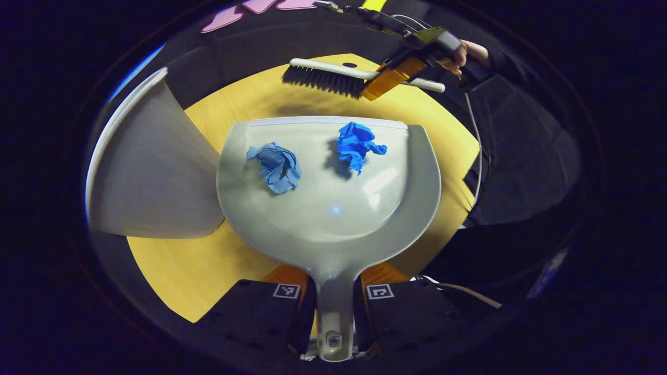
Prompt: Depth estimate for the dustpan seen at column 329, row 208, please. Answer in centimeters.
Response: around 15.4 centimeters

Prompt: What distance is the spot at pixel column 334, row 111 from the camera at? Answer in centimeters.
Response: around 33.9 centimeters

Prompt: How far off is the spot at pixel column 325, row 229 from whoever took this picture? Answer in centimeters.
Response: around 14.8 centimeters

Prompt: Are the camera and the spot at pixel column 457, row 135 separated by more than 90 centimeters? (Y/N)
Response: N

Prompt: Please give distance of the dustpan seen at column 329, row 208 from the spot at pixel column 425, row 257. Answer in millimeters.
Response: around 235 millimeters

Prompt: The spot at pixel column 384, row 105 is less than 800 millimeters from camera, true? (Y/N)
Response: Y

